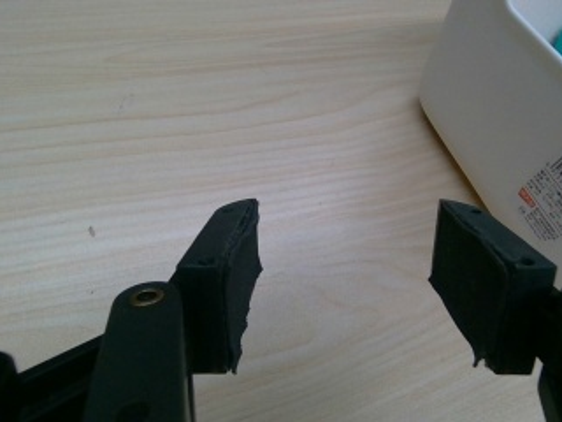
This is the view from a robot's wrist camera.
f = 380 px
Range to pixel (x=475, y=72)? 0.175 meters
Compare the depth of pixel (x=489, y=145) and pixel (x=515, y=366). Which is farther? Pixel (x=489, y=145)
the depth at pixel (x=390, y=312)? 0.167 meters
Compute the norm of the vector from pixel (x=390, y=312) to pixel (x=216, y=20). 0.223 meters
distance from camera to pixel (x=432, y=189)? 0.205 meters
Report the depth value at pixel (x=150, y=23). 0.259 meters
